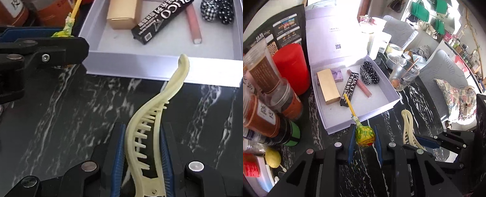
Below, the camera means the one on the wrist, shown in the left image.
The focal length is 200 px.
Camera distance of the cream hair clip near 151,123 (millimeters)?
Around 119 millimeters.
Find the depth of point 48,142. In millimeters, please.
Around 278 millimeters.
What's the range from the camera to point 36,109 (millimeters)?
Around 304 millimeters.
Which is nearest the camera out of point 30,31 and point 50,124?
Point 30,31.
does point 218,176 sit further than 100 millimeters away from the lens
No.
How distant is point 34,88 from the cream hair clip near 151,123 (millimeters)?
Around 265 millimeters.
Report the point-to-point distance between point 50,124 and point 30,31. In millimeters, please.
Around 184 millimeters.
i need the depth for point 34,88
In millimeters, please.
Around 322 millimeters.
